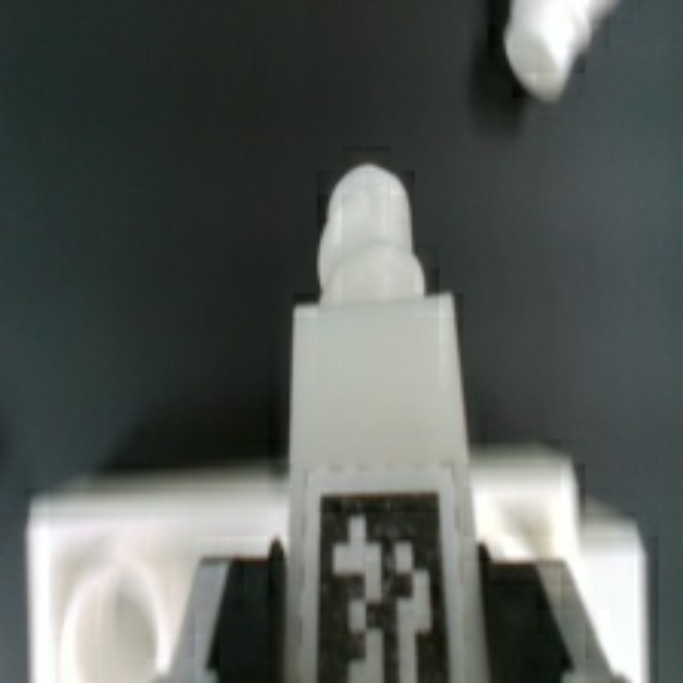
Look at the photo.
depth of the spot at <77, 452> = 17 cm.
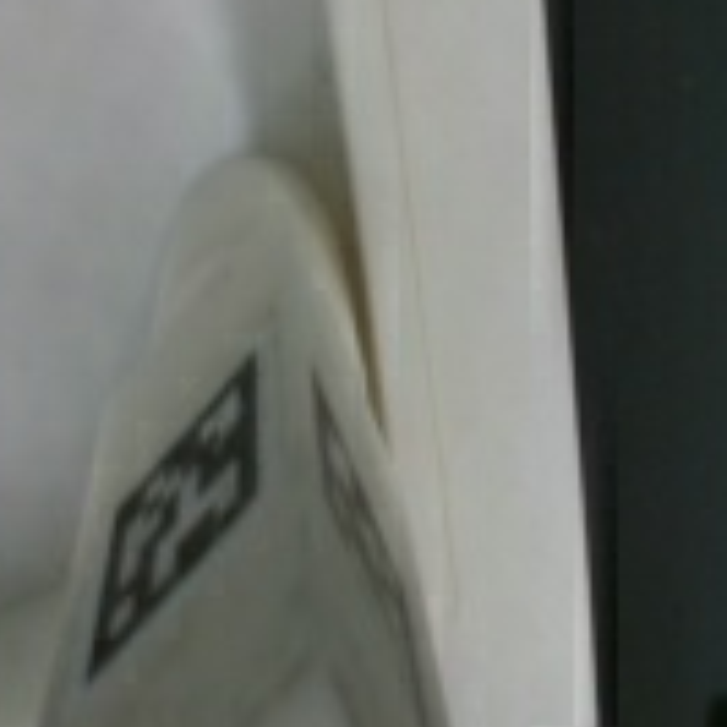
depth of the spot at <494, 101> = 12 cm.
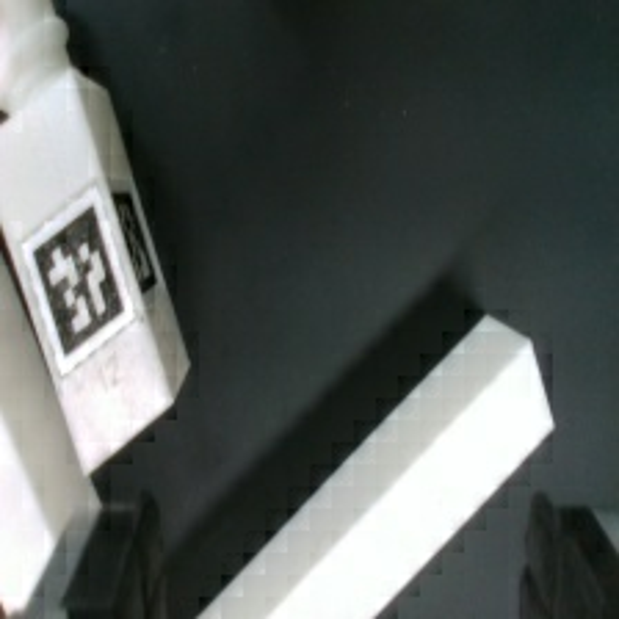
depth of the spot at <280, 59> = 16 cm.
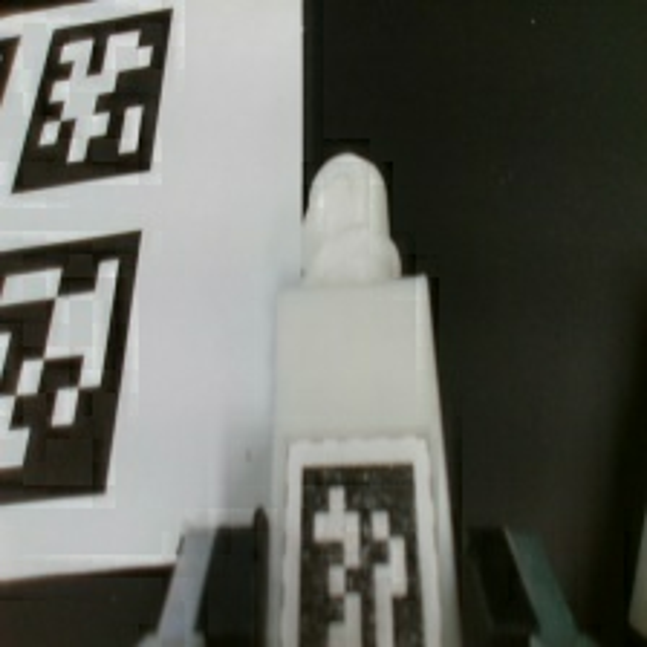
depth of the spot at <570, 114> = 14 cm.
